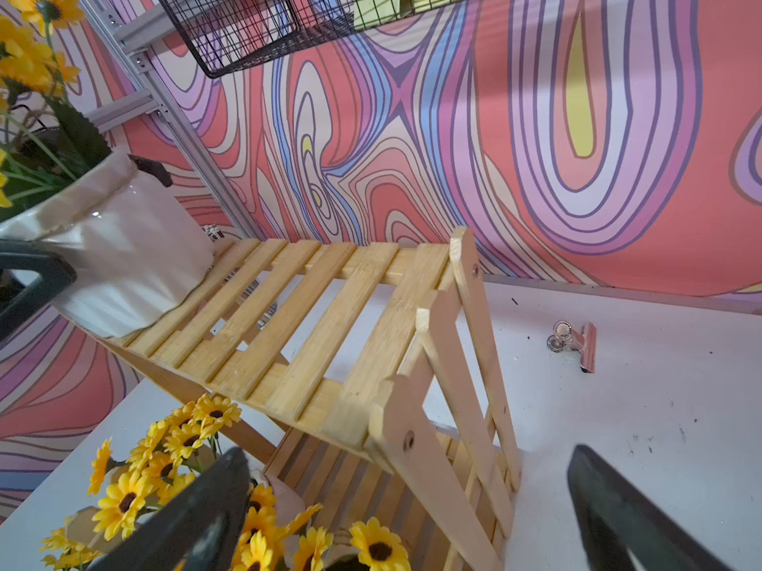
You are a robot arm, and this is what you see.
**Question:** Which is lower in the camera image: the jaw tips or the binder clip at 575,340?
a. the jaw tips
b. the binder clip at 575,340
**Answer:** a

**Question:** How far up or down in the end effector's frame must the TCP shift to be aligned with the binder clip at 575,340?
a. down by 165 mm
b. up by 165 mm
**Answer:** a

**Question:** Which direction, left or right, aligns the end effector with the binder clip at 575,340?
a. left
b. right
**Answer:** b

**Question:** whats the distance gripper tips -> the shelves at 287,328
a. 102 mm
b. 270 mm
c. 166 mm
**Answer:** a

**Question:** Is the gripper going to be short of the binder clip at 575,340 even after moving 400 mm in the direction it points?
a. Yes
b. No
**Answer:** b

